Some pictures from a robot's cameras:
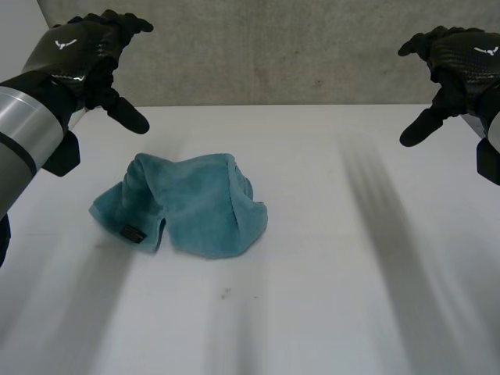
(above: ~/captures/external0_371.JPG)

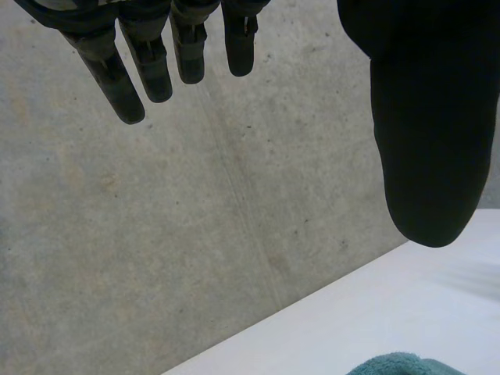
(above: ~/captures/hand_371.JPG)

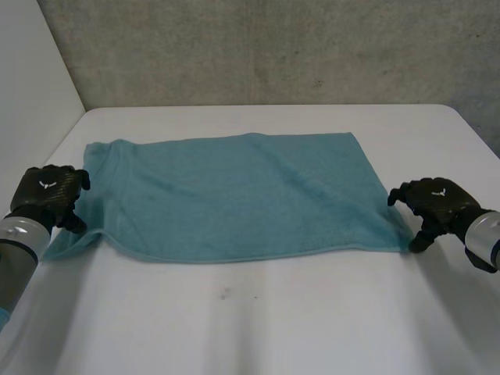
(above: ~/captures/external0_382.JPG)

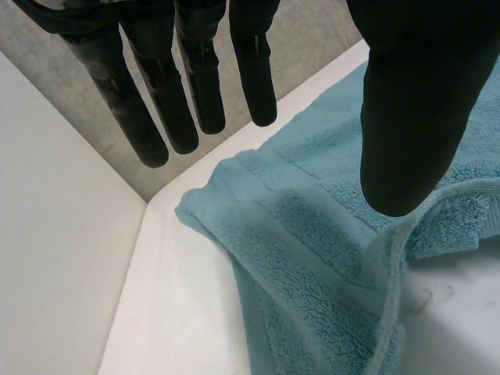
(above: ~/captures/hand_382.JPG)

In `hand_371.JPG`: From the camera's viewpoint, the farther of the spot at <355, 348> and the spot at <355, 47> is the spot at <355, 47>.
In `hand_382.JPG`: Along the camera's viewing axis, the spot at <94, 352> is 0.30 m out.
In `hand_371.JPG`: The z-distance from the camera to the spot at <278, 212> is 0.72 m.
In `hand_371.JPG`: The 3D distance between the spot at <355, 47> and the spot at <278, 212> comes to 0.49 m.
